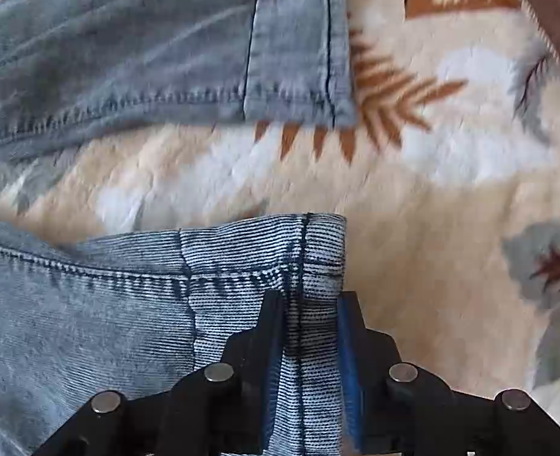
Depth to the spot at pixel <519, 155>, please. A rough figure will do. 205 millimetres.
Which one is more in the foreground, the spot at pixel <420, 355> or the spot at pixel <289, 119>? The spot at pixel <420, 355>.
Report the depth value at the spot at pixel <542, 60>. A rough figure will do. 238 millimetres.
